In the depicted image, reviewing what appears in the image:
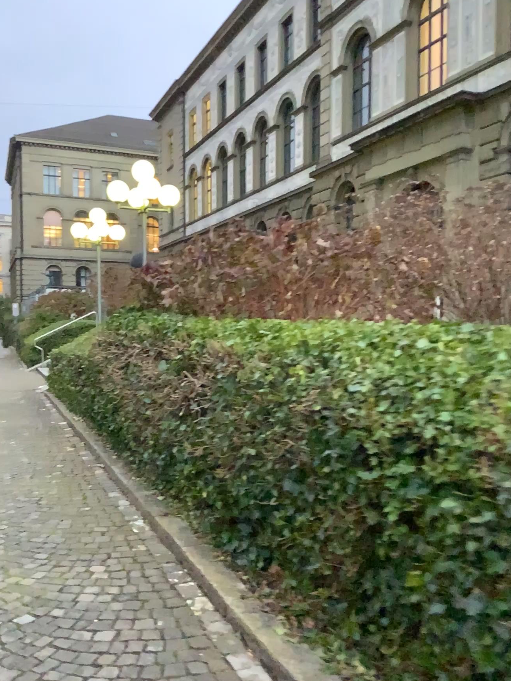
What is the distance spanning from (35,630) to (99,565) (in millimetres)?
777

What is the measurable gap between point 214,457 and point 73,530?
134 cm

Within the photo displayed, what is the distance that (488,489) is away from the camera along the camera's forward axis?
1.92 metres

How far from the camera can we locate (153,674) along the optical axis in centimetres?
255

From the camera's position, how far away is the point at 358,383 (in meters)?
2.68

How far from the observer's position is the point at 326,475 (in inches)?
107

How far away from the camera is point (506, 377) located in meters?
2.17

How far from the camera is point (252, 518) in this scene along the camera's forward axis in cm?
347

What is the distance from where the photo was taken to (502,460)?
192cm

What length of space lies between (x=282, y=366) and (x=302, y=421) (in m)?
0.47

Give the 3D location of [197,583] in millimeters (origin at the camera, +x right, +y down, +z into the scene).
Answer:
(-320, 1333, 3395)

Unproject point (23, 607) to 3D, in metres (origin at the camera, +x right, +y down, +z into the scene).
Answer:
(-1.19, 1.37, 3.18)

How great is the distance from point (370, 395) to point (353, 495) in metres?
0.42

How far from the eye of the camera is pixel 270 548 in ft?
11.0

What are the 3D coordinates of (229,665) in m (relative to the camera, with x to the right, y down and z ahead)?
(-0.11, 1.37, 2.61)

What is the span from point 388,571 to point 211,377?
193cm

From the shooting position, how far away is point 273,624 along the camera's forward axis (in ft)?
9.23
